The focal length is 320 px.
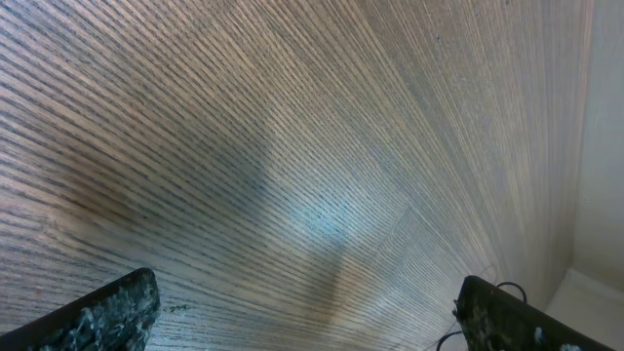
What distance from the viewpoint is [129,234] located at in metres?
0.107

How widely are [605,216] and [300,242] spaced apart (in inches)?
27.64

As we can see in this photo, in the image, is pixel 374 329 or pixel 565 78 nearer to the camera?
pixel 374 329

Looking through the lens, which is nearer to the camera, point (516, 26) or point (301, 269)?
point (301, 269)

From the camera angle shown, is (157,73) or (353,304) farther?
(353,304)

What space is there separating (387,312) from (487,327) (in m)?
0.182

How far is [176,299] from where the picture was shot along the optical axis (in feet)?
0.416

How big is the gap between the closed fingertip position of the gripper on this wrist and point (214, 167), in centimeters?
5.6

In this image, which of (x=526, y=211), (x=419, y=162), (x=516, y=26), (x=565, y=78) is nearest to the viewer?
(x=419, y=162)

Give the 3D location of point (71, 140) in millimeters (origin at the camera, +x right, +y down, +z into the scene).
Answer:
(-68, -10, 89)

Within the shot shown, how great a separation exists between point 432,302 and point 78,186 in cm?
30.2

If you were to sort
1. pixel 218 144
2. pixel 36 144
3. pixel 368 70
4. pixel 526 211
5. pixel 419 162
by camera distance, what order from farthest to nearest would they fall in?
pixel 526 211 > pixel 419 162 > pixel 368 70 > pixel 218 144 > pixel 36 144

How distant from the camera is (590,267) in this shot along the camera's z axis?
814 millimetres

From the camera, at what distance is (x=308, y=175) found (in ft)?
0.488

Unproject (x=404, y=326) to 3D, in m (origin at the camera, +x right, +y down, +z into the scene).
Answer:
(0.081, 0.133, 0.278)

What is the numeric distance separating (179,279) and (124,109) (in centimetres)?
6.8

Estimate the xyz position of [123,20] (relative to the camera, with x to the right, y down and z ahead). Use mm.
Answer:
(-53, -43, 87)

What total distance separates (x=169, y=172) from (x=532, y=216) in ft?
1.586

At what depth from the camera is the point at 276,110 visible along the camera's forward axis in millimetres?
127

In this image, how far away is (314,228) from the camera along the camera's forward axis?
6.43 inches

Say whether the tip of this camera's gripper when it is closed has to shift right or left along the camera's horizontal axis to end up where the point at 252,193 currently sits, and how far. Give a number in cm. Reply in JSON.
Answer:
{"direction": "left", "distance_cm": 2.4}

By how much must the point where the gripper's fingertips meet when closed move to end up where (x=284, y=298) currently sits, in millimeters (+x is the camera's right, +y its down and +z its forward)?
(-14, 31, 72)

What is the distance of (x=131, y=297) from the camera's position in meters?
0.081

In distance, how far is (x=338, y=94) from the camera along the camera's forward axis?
144 millimetres

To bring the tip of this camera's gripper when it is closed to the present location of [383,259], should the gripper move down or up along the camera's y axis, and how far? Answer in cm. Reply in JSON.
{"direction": "down", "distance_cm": 2.4}

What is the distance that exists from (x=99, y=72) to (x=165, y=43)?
0.020m

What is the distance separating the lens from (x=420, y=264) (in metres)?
0.258
